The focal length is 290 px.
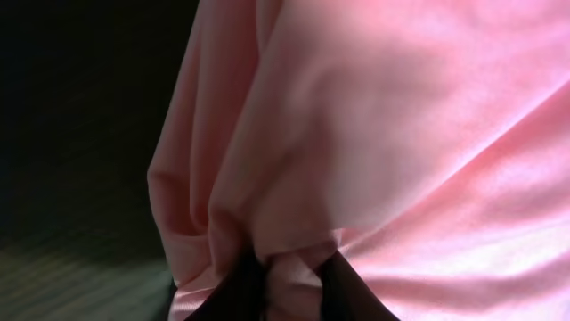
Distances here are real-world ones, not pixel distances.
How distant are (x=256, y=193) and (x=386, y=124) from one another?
1.68 inches

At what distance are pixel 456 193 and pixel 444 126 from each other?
0.96 inches

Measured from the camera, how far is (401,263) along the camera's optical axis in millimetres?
99

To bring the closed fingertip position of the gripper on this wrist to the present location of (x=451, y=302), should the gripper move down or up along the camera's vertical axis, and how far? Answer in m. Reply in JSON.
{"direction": "down", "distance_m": 0.020}

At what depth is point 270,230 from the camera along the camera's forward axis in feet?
0.271

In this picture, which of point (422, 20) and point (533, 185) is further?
point (533, 185)

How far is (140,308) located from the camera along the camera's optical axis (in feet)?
0.329

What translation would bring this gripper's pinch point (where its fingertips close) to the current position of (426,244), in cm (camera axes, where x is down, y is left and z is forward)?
(-0.5, -4.8, 0.2)

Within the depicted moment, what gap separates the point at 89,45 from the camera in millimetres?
73

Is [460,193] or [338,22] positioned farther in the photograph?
[460,193]

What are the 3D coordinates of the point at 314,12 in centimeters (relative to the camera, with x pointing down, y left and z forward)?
(-3.7, -0.7, 7.2)

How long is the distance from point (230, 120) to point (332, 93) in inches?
1.15

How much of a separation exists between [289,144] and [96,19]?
5.8 cm

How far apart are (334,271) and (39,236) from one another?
86mm

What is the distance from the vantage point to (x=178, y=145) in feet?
0.269

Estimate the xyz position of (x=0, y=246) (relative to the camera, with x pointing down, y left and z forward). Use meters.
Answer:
(0.025, 0.083, 0.083)

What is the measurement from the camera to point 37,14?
69 mm

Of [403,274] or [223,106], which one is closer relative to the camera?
[223,106]

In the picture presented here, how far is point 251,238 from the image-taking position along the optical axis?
0.274 ft

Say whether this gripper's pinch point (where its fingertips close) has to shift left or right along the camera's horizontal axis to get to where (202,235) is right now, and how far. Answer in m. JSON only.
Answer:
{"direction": "left", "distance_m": 0.025}

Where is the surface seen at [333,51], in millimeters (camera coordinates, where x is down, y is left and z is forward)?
(-29, -12, 76)

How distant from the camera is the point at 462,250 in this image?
101mm

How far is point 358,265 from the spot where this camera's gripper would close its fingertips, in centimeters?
2.5

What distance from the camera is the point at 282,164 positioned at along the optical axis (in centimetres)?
8.2

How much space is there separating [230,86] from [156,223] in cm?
4.8
